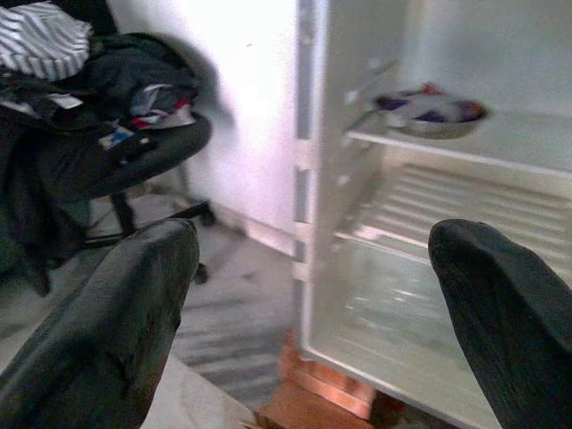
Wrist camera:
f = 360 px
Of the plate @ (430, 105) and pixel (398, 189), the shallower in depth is the plate @ (430, 105).
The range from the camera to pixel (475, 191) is 25.1 inches.
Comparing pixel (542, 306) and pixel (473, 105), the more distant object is pixel (473, 105).
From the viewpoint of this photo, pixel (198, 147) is 38.6 inches away.
